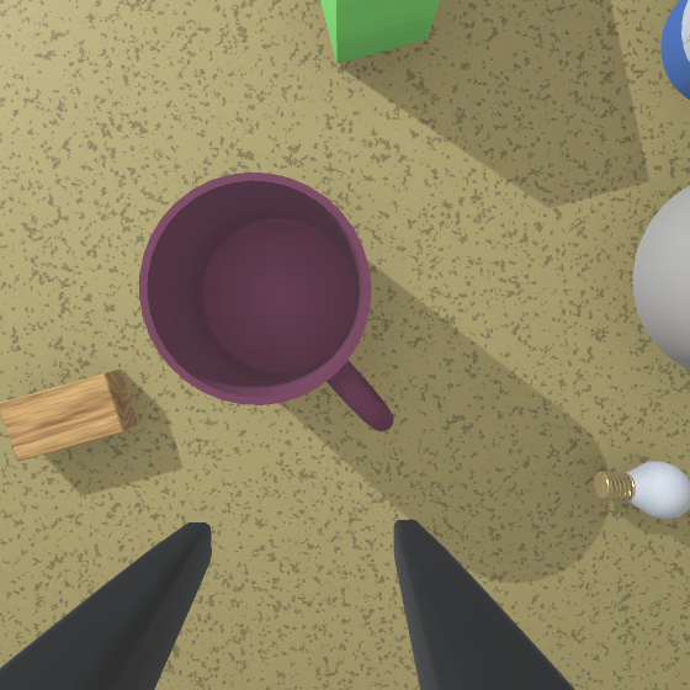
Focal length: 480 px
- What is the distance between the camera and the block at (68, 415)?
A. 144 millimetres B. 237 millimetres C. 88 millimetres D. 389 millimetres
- B.
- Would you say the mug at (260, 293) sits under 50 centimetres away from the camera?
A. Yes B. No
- A.
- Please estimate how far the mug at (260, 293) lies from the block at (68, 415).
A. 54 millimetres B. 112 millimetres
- B.
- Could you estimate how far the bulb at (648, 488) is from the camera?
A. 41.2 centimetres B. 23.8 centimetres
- B.
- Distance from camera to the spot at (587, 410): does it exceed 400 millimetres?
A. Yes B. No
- B.
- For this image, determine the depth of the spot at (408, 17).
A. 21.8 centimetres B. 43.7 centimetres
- A.
